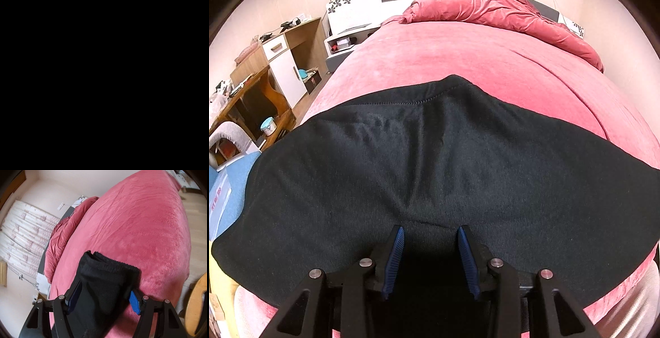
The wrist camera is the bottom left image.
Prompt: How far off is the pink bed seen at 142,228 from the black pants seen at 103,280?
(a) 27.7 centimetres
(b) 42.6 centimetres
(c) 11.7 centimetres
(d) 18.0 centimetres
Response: (c) 11.7 centimetres

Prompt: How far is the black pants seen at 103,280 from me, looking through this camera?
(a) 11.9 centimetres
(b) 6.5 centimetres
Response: (a) 11.9 centimetres

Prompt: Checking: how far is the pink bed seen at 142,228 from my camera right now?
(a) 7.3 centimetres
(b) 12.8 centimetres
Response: (b) 12.8 centimetres

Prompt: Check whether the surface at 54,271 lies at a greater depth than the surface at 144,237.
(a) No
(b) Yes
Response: (b) Yes

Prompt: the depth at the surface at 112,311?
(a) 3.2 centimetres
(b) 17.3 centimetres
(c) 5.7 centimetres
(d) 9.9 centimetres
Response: (d) 9.9 centimetres

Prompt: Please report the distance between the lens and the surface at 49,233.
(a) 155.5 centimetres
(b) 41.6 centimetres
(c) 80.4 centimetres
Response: (a) 155.5 centimetres

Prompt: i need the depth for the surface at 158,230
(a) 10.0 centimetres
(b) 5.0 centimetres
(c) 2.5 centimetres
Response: (a) 10.0 centimetres

